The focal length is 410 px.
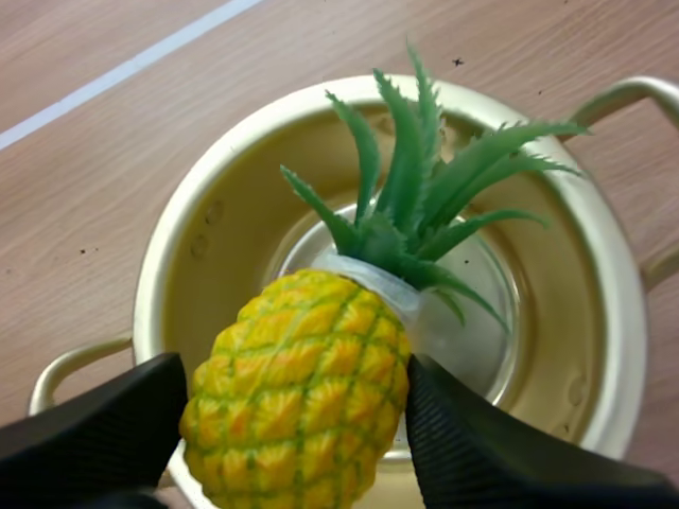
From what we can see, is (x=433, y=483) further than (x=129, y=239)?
No

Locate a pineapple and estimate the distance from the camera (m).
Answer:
(302, 408), 0.084 m

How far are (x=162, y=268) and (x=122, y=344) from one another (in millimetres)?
105

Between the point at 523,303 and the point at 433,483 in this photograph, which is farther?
the point at 523,303

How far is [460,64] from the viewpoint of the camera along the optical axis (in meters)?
0.21

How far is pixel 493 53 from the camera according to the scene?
8.19 inches

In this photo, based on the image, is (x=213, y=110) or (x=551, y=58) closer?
(x=551, y=58)

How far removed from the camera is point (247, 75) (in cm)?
24.5

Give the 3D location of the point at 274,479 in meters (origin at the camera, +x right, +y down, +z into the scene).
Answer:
(-0.014, 0.045, 0.082)

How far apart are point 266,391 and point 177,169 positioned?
198mm

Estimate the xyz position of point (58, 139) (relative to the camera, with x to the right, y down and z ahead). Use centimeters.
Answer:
(-19.1, -8.0, 27.4)

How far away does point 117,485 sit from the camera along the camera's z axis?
0.274 ft

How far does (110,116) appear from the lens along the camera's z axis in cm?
26.6

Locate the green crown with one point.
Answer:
(424, 202)

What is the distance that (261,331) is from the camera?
93mm

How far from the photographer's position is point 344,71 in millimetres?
229

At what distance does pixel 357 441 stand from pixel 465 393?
0.03 m

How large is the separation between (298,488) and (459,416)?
0.04 m

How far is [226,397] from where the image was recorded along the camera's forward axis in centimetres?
8.8
